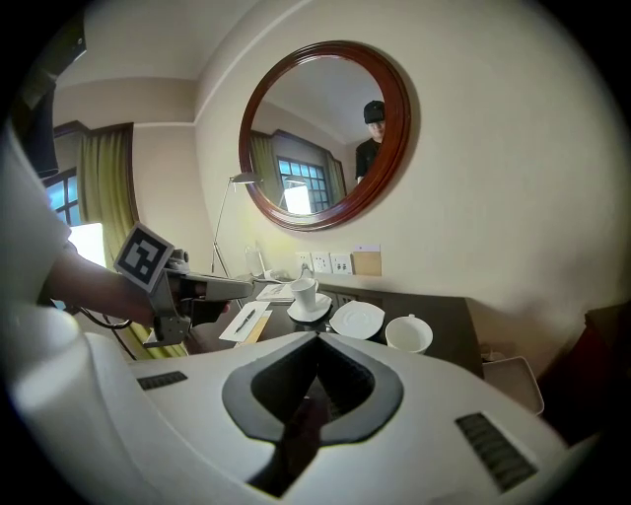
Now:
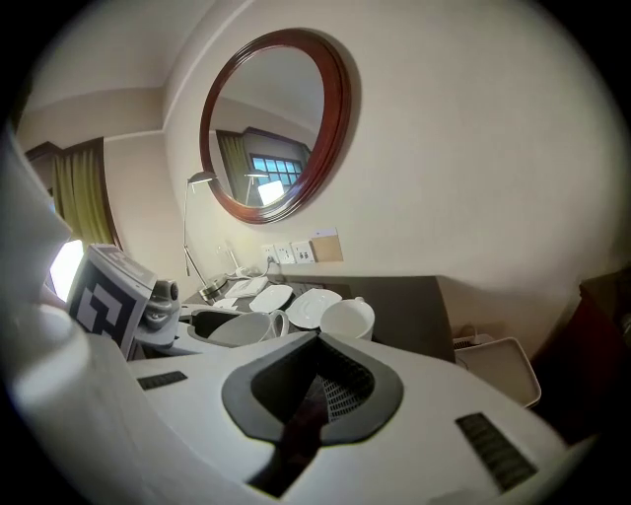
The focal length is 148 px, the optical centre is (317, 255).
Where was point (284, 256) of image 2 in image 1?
[320, 265]
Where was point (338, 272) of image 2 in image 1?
[376, 287]
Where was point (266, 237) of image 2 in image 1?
[303, 244]
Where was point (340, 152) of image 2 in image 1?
[394, 175]
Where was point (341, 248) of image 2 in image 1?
[382, 263]
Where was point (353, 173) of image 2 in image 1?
[404, 197]
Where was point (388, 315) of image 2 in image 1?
hidden
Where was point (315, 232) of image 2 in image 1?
[358, 246]
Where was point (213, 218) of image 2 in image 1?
[244, 218]
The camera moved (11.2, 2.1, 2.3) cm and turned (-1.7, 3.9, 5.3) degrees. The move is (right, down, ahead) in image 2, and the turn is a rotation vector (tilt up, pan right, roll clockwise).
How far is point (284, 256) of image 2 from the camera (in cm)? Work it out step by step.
Match in image 1: (320, 265)
Lens distortion: small
Without the rotation = (320, 265) rotated by (1.7, -3.9, -5.3) degrees = (311, 261)
Shift in x = 311 - 284 = 27 px
Pixels from centre = 311 - 317 = -6 px
Depth = (focal length · move right - pixels from centre · move ahead) / shift = (148 · 11.2 - (-6) · 2.3) / 27 = (1657.6 - (-13.8)) / 27 = 1671.4 / 27 = 61.9 cm
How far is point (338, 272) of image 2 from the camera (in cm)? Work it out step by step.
Match in image 1: (376, 287)
Lens distortion: small
Without the rotation = (376, 287) rotated by (1.7, -3.9, -5.3) degrees = (367, 277)
Shift in x = 367 - 338 = 29 px
Pixels from centre = 367 - 317 = 50 px
Depth = (focal length · move right - pixels from centre · move ahead) / shift = (148 · 11.2 - 50 · 2.3) / 29 = (1657.6 - 115) / 29 = 1542.6 / 29 = 53.2 cm
